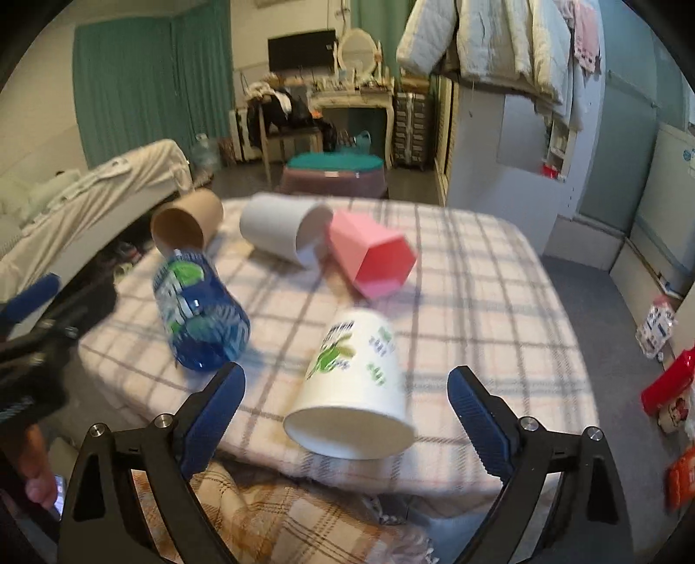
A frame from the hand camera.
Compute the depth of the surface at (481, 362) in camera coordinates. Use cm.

Roughly 19.9 cm.

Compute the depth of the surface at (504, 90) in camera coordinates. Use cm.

Roughly 69.4 cm.

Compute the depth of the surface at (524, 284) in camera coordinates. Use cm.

Roughly 26.9 cm.

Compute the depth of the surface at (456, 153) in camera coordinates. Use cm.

Roughly 99.7 cm.

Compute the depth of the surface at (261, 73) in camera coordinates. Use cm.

Roughly 210.6 cm.

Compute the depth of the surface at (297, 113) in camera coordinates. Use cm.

Roughly 153.4 cm.

